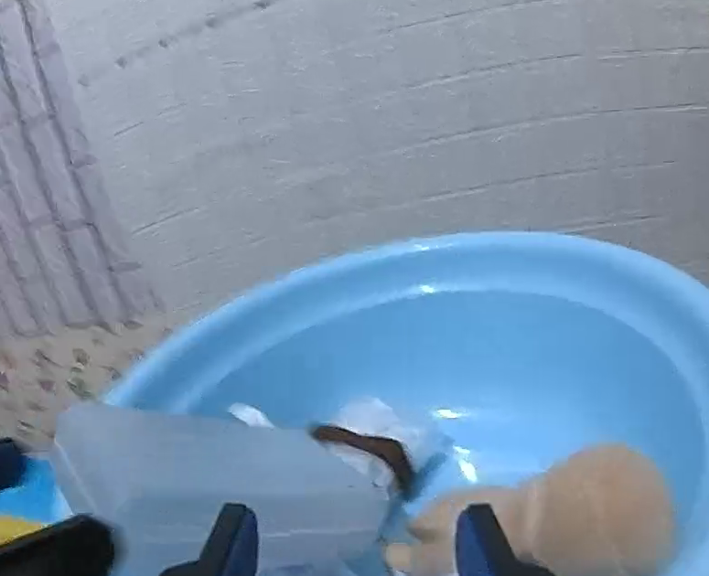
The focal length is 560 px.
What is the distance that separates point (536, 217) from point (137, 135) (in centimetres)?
57.2

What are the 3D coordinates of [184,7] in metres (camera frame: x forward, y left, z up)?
(0.667, 0.225, 0.385)

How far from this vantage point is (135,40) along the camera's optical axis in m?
0.696

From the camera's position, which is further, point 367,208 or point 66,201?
point 66,201

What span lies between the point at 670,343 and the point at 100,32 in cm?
80.3

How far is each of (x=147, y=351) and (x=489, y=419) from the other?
800mm

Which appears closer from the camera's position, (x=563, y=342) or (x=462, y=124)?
(x=563, y=342)

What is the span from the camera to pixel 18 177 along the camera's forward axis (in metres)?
0.824

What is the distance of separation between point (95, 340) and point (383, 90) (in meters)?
0.672

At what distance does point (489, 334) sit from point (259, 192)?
1.833 ft

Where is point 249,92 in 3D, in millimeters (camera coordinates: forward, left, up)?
(712, 139, 264)

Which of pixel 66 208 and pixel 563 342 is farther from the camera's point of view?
pixel 66 208

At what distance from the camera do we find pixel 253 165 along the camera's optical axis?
0.760 meters

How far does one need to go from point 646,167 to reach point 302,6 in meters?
0.484

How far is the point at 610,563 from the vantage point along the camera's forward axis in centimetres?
11.7

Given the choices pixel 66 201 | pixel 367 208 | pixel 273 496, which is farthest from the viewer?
pixel 66 201

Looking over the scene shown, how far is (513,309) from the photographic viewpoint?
270mm

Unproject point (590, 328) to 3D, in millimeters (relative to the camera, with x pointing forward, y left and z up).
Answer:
(237, -106, -16)

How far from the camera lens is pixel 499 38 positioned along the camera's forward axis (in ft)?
2.058

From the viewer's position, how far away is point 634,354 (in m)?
0.212

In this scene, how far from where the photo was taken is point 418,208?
0.747 m

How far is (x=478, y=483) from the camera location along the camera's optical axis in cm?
25.0

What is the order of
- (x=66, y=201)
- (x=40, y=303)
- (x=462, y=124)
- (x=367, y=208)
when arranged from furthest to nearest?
(x=40, y=303) → (x=66, y=201) → (x=367, y=208) → (x=462, y=124)
